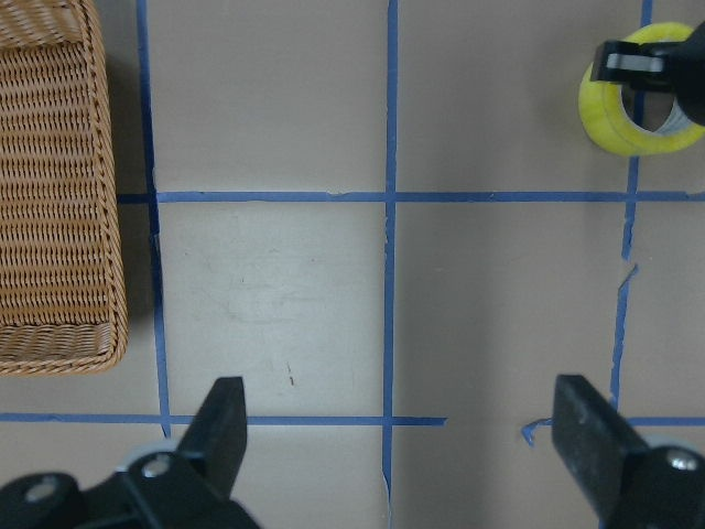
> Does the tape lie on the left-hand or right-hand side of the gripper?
right
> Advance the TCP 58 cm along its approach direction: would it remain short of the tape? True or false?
false
